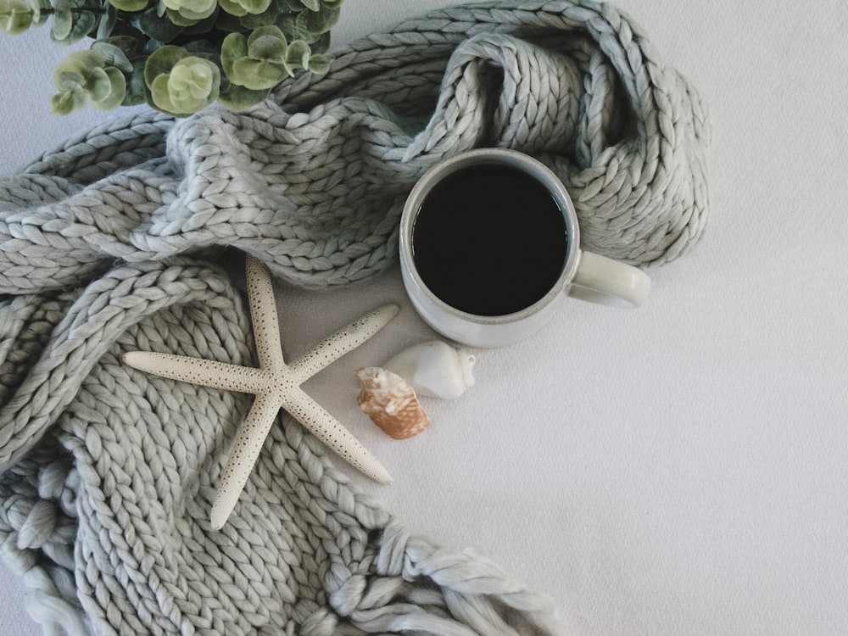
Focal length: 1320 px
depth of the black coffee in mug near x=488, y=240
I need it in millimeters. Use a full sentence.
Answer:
The distance from the camera to the black coffee in mug near x=488, y=240 is 626 millimeters.
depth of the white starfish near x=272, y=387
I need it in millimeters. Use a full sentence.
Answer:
The distance from the camera to the white starfish near x=272, y=387 is 666 millimeters.
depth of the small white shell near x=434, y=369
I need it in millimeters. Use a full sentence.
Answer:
The distance from the camera to the small white shell near x=434, y=369 is 673 millimeters.
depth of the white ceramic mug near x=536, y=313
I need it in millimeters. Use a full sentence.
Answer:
The distance from the camera to the white ceramic mug near x=536, y=313 is 606 millimeters.
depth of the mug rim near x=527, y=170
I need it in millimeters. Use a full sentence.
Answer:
The distance from the camera to the mug rim near x=527, y=170 is 622 millimeters.
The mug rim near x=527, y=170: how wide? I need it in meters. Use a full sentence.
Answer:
The mug rim near x=527, y=170 has a width of 0.084 meters.
